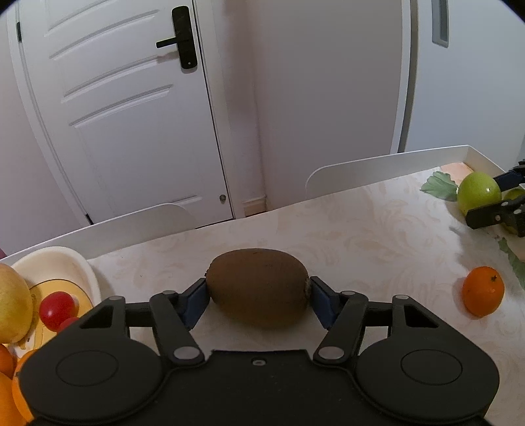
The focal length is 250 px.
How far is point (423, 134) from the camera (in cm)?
30.5
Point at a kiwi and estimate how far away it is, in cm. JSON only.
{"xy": [261, 287], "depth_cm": 12.5}
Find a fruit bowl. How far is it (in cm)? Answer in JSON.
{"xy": [53, 263], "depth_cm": 16.5}
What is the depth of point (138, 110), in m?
0.830
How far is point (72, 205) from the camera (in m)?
0.961
